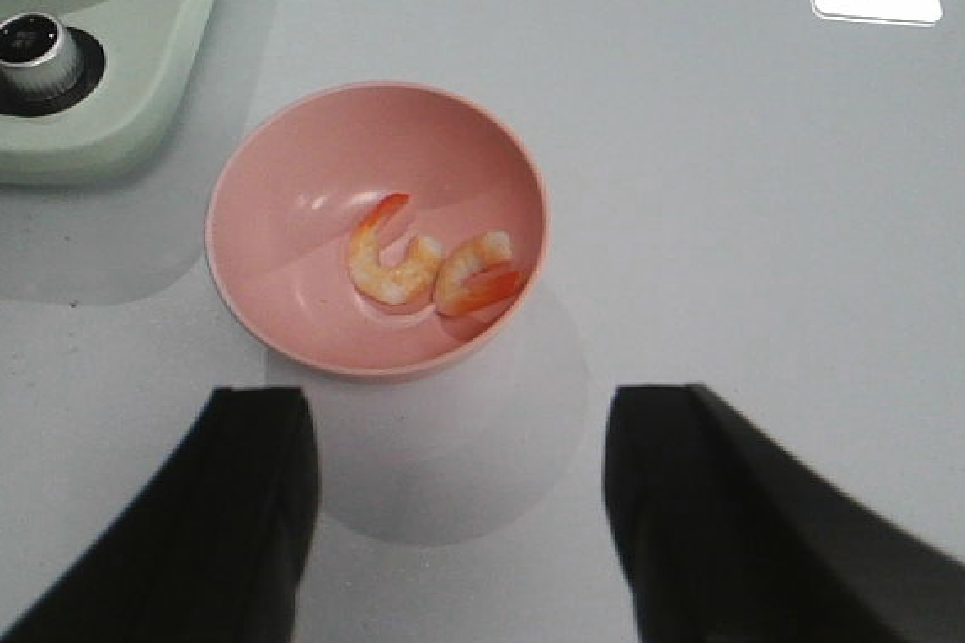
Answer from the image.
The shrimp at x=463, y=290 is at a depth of 35.5 cm.
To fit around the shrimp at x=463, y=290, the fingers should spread 3.7 cm.
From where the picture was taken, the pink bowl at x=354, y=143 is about 37.3 cm away.
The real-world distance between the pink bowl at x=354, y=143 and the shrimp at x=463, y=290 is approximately 8.3 cm.
